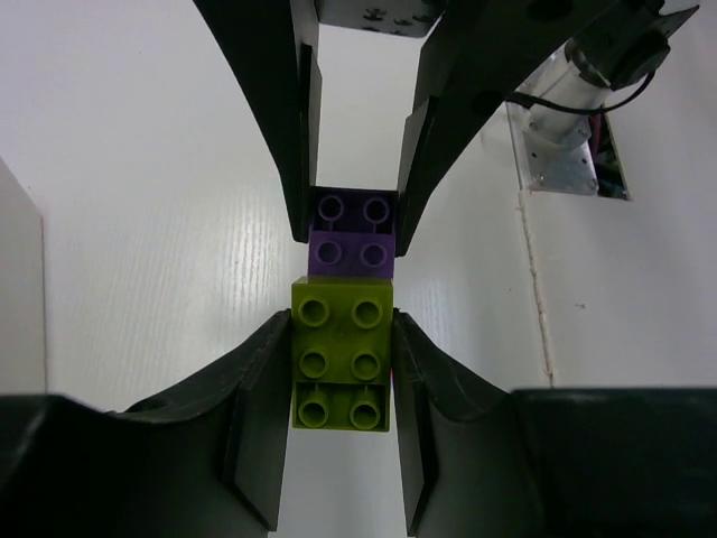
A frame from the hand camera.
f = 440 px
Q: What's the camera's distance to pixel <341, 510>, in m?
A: Looks like 0.310 metres.
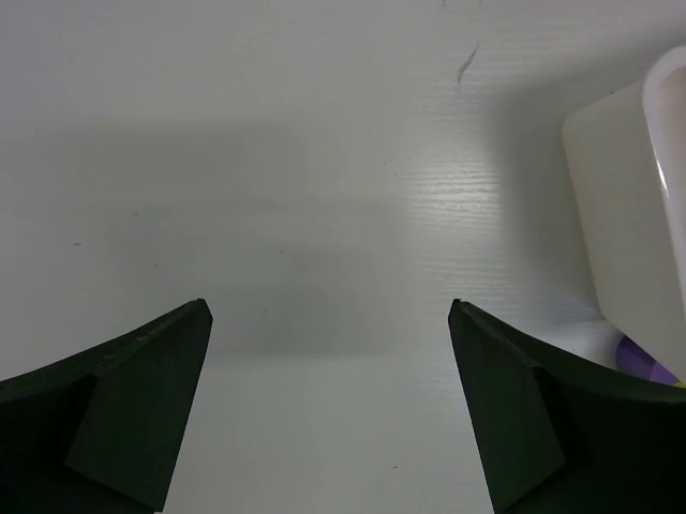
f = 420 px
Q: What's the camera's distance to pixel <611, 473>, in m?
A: Looks like 0.062 metres.
